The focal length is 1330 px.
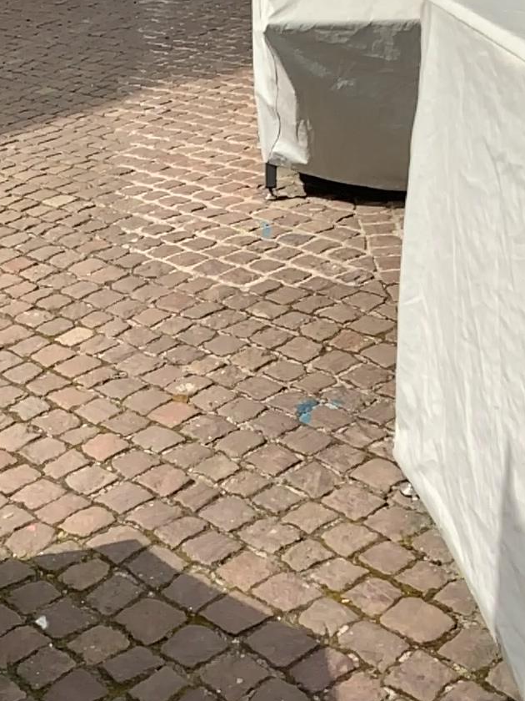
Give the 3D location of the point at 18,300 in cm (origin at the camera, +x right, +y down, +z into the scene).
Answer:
(-71, -15, 383)

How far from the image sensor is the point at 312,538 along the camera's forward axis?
102 inches

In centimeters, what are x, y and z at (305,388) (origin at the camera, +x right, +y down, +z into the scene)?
(10, 9, 316)

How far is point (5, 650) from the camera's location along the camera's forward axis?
92.7 inches

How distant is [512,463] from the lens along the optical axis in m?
2.01

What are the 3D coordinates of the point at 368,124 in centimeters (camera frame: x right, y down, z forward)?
(33, -70, 416)

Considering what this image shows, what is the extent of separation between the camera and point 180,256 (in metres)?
4.03

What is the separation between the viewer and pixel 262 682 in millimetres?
2230

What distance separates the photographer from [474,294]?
84.4 inches

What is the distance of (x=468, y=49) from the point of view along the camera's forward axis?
2126 millimetres

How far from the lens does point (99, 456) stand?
9.68 ft

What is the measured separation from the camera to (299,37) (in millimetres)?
4076
